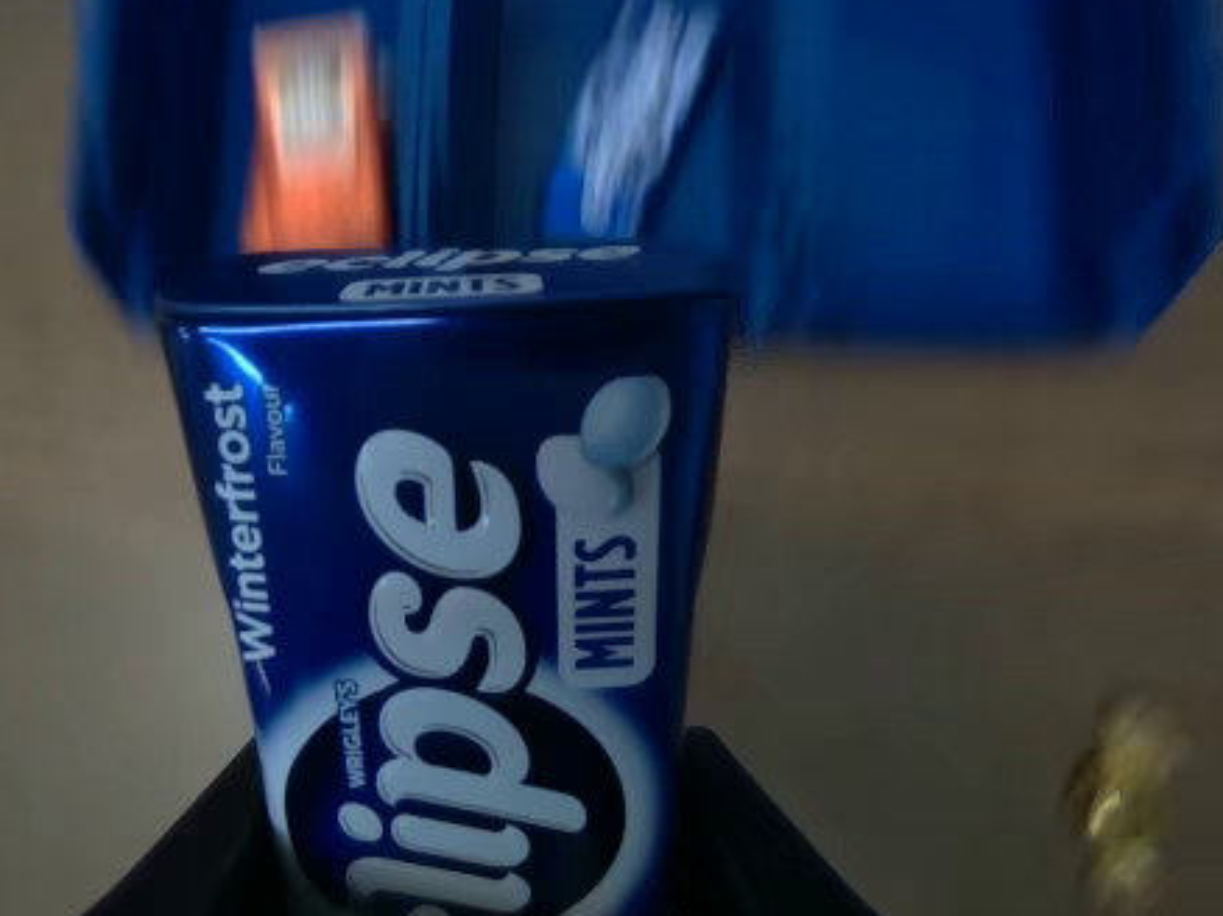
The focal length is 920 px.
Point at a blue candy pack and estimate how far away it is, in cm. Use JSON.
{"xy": [450, 403], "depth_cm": 5.6}
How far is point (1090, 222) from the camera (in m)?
0.27
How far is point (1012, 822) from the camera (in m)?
0.28
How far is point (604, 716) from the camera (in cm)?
6.2
